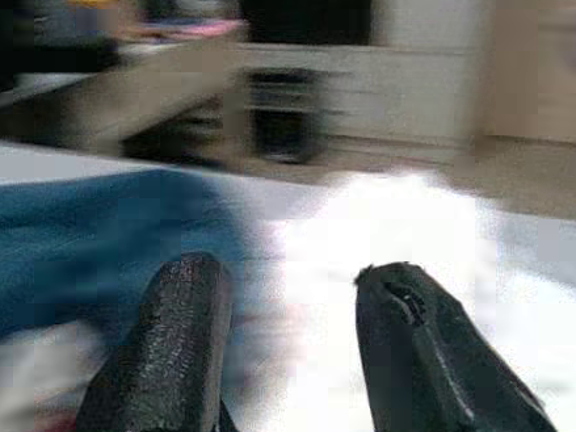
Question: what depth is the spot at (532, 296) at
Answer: Somewhere near 28.8 centimeters.

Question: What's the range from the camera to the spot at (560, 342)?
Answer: It's roughly 26.0 centimeters from the lens.

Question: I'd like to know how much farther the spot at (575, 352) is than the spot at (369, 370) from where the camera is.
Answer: My estimate is 16.5 centimeters.

